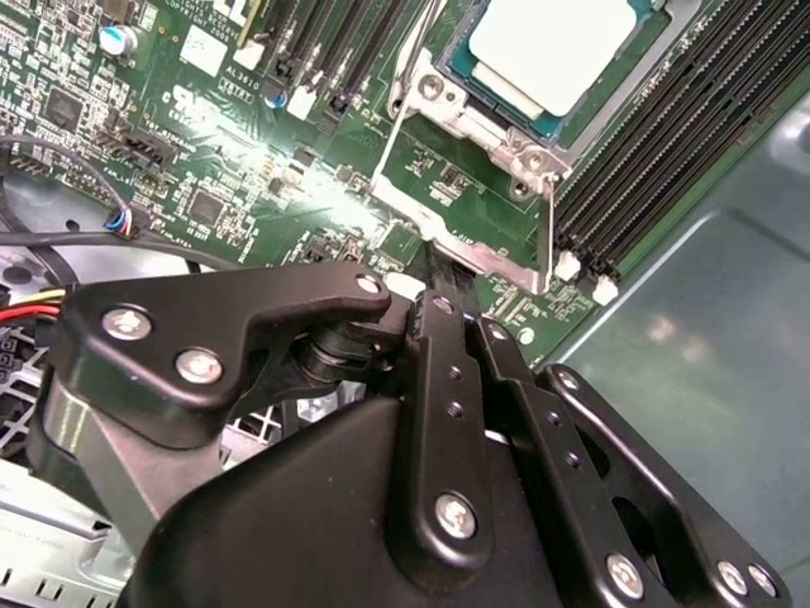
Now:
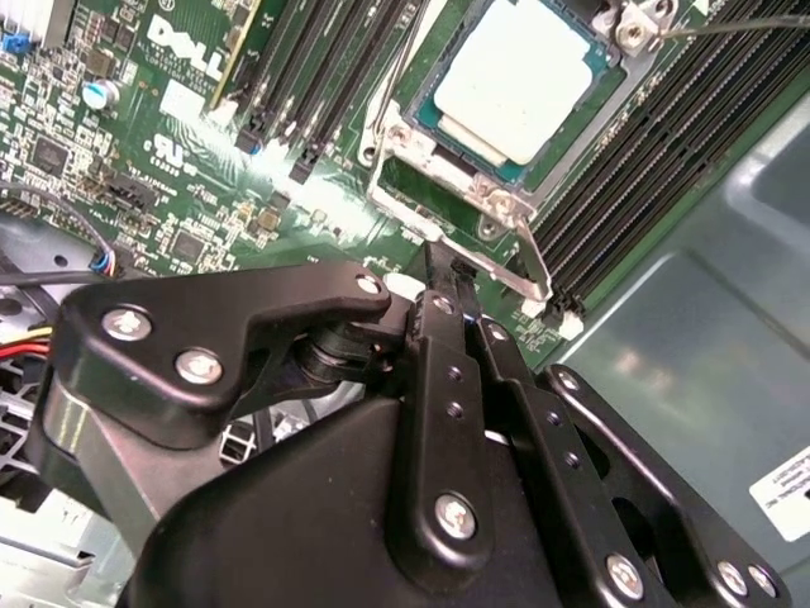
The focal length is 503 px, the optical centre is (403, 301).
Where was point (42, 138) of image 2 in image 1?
[56, 89]
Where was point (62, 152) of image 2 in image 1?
[77, 105]
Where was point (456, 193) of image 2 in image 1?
[486, 151]
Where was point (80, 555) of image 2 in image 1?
[95, 526]
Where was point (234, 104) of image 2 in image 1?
[260, 47]
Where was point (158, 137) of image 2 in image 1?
[178, 88]
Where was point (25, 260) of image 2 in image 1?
[36, 223]
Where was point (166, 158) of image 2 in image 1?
[185, 112]
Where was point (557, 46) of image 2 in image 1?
out of view
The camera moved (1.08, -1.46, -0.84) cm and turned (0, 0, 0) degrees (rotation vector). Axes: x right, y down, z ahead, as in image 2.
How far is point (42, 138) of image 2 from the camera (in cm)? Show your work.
In image 1: (56, 89)
Lens distortion: small
With the camera's turn undone = (56, 89) rotated by (0, 0, 0) degrees = (56, 89)
Parallax in y = 89 - 138 = -49 px
Pixels from centre = 89 - 301 = -212 px
Depth = (focal length * move down - pixels from centre * move ahead) / parallax = (503 * (-1.46) - (-212) * (-0.84)) / (-49) = (-734.38 - 178.08) / (-49) = -912.46 / (-49) = 18.6 cm
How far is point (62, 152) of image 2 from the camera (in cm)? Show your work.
In image 1: (77, 105)
Lens distortion: small
With the camera's turn undone = (77, 105) rotated by (0, 0, 0) degrees = (77, 105)
Parallax in y = 105 - 152 = -47 px
Pixels from centre = 105 - 301 = -196 px
Depth = (focal length * move down - pixels from centre * move ahead) / parallax = (503 * (-1.46) - (-196) * (-0.84)) / (-47) = (-734.38 - 164.64) / (-47) = -899.02 / (-47) = 19.1 cm
